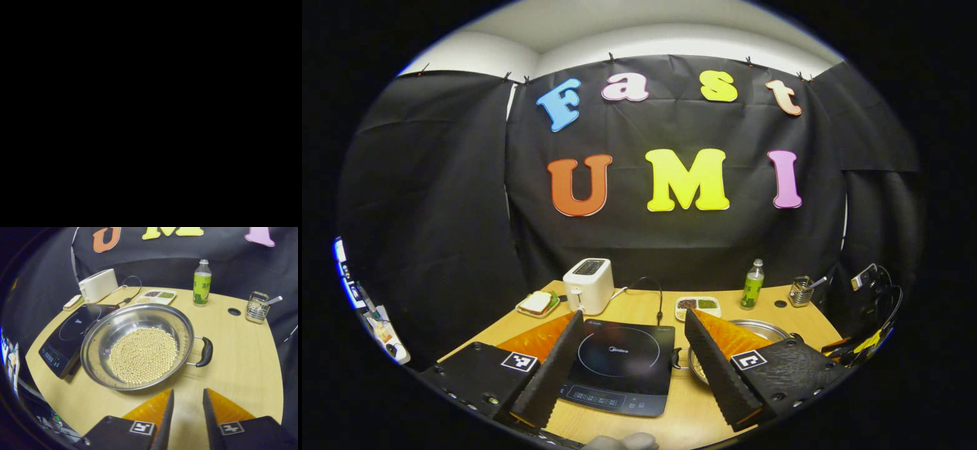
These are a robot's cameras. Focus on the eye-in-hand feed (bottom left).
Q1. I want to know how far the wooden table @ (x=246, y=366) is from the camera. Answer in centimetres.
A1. around 23.6 centimetres

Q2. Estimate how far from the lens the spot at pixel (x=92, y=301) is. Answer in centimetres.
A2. around 63.6 centimetres

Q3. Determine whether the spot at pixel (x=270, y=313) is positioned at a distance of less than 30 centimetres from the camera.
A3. no

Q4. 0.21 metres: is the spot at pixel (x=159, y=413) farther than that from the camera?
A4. no

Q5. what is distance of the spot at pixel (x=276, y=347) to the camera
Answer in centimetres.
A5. around 58.5 centimetres

